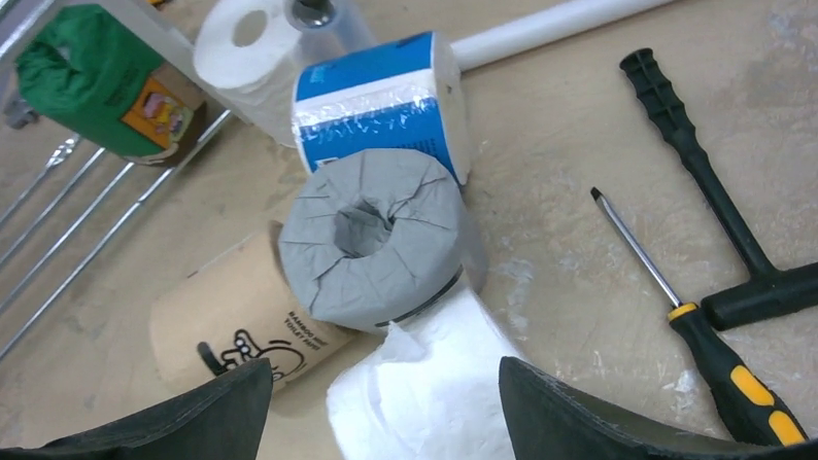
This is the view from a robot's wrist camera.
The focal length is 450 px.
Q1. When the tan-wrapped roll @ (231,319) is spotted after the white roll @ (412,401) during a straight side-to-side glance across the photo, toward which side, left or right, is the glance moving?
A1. left

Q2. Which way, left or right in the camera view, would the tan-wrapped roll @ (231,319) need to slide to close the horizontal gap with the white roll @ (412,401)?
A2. right

